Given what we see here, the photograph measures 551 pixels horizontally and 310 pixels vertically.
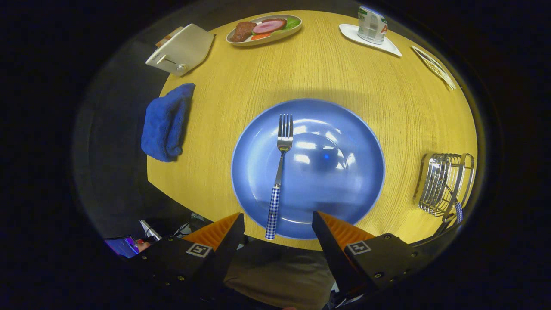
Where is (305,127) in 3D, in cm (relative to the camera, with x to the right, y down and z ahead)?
(3.8, -5.3, 18.9)

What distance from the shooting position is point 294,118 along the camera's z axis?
189mm

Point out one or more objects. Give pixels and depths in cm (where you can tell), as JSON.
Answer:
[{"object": "holder", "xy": [445, 185]}, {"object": "counter", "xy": [327, 73], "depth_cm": 18.4}, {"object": "white tray", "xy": [389, 45]}, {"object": "fork", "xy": [279, 172], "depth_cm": 19.3}]

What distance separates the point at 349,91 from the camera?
0.18 m

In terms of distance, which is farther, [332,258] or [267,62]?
[267,62]

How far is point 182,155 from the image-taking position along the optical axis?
0.27 m

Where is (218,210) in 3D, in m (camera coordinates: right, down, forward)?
(-0.120, 0.113, 0.246)

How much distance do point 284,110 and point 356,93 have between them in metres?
0.12

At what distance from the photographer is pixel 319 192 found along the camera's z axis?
0.609 feet

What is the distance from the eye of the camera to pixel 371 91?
16.5 centimetres

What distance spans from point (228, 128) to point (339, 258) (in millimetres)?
251

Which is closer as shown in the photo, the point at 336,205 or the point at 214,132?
the point at 336,205

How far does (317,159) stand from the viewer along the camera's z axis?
0.613ft

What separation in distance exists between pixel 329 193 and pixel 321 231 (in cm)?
7.4

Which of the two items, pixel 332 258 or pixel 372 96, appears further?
pixel 372 96

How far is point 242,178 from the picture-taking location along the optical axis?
0.675 feet

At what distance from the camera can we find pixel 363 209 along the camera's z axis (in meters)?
0.15

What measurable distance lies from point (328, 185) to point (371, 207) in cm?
7.1
